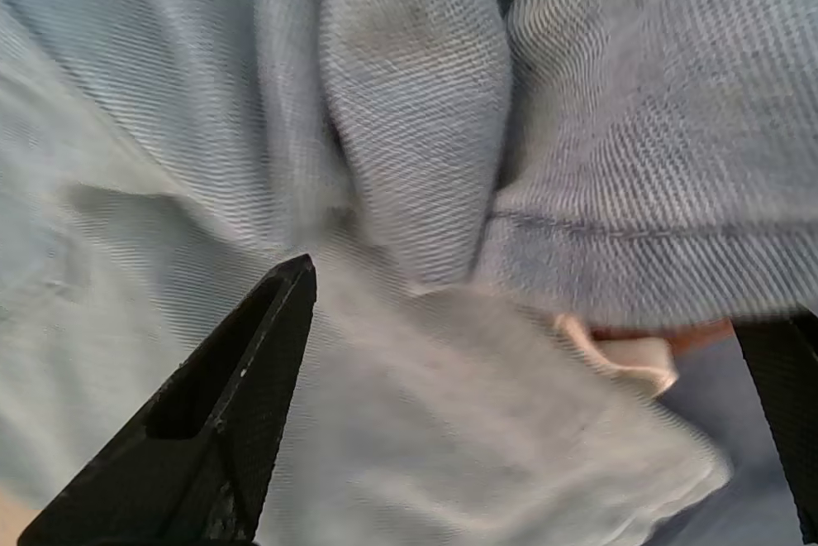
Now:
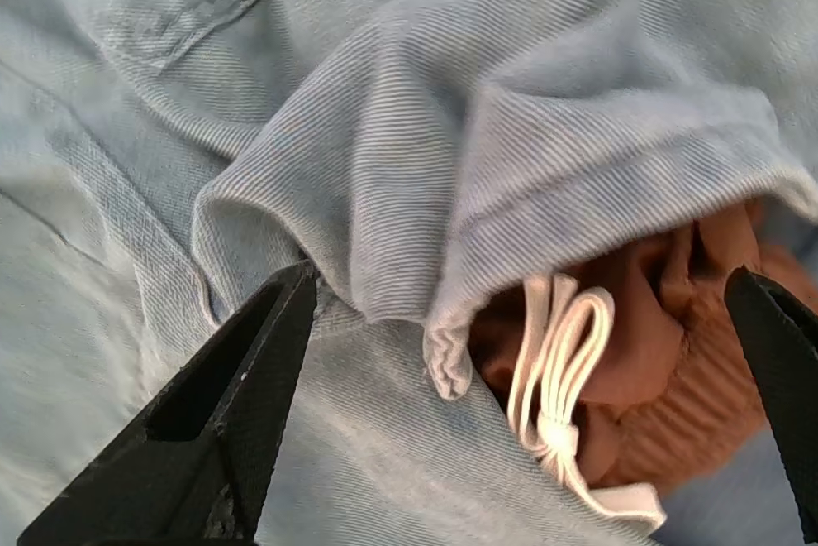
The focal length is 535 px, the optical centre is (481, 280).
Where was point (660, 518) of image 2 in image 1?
[671, 377]
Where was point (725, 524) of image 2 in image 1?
[739, 392]
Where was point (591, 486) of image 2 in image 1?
[593, 337]
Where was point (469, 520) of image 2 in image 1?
[446, 371]
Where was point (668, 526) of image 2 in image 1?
[678, 388]
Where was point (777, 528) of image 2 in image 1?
hidden
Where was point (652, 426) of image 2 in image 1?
hidden
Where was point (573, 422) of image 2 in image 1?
hidden
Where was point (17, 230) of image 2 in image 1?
out of view
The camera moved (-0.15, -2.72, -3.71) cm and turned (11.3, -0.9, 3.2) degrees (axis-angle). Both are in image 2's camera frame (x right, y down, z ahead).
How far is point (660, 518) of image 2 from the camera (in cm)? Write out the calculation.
Same point in image 1: (671, 377)
Lens distortion: small
With the camera's turn undone = (671, 377) rotated by (-11.3, 0.9, -3.2) degrees = (700, 480)
Shift in x = 700 − 660 = 40 px
Pixels from centre = 700 − 481 = 219 px
Depth = (focal length × move right − pixels from centre × move ahead) ÷ shift = (535 × (-0.15) − 219 × (-3.71)) ÷ 40 = (-80.25 − (-812.49)) ÷ 40 = 732.24 ÷ 40 = 18.3 cm
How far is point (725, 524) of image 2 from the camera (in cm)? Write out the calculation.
Same point in image 1: (739, 392)
Lens distortion: small
With the camera's turn undone = (739, 392) rotated by (-11.3, 0.9, -3.2) degrees = (775, 493)
Shift in x = 775 − 725 = 50 px
Pixels from centre = 775 − 481 = 294 px
Depth = (focal length × move right − pixels from centre × move ahead) ÷ shift = (535 × (-0.15) − 294 × (-3.71)) ÷ 50 = (-80.25 − (-1090.74)) ÷ 50 = 1010.49 ÷ 50 = 20.2 cm
